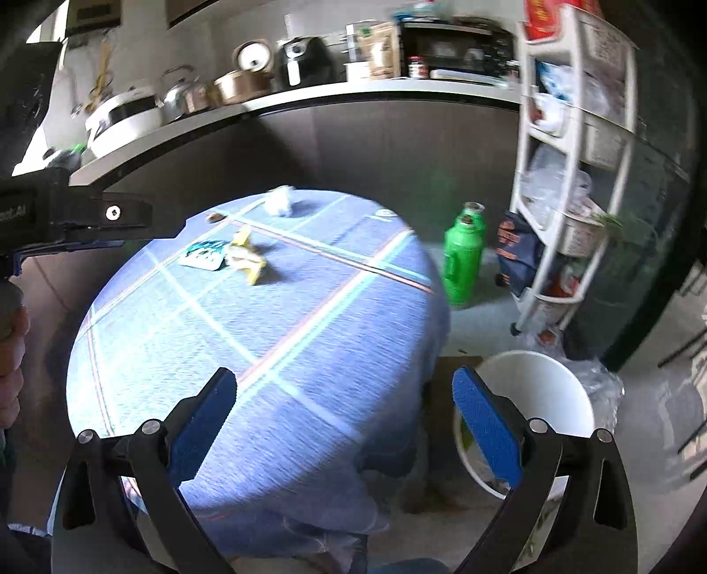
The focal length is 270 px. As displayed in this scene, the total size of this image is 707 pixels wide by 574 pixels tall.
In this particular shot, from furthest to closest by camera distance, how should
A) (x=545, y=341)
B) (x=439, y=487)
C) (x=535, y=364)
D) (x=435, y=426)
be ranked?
(x=545, y=341)
(x=435, y=426)
(x=439, y=487)
(x=535, y=364)

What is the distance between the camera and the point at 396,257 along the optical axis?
0.309m

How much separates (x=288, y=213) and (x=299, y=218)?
0.024 meters

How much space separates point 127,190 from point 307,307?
68.1cm

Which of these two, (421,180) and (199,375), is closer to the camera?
(199,375)

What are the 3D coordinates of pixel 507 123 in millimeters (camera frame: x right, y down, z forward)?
(630, -676, 763)

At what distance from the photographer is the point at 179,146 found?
2.192 feet

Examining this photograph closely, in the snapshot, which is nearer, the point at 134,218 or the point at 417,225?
the point at 134,218

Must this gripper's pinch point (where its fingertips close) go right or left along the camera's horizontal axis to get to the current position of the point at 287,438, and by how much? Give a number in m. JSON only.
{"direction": "left", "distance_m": 0.043}

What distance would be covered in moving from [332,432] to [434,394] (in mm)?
419

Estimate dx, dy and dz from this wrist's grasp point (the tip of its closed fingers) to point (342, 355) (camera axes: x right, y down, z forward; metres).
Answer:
(-0.004, 0.012, 0.091)

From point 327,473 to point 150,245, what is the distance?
0.546 meters

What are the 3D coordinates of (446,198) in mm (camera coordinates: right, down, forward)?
(427, -422, 1056)

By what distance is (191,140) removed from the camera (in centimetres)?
71.1

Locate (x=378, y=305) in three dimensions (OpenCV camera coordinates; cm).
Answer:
(2.9, 0.9, 25.6)

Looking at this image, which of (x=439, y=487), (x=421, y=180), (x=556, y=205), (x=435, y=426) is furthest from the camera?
(x=421, y=180)

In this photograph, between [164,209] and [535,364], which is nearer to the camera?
[164,209]

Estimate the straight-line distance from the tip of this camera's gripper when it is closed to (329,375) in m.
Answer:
0.083

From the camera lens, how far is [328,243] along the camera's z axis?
1.141ft

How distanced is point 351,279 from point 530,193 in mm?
807

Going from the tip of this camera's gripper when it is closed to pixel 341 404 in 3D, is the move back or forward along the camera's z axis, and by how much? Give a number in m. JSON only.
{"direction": "forward", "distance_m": 0.059}

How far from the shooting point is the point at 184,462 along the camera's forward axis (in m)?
0.061

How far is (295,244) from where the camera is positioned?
1.175ft

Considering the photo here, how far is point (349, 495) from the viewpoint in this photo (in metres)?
0.198

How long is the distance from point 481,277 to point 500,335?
323mm

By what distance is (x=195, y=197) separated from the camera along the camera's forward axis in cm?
79.5

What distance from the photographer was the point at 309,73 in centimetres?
92.7
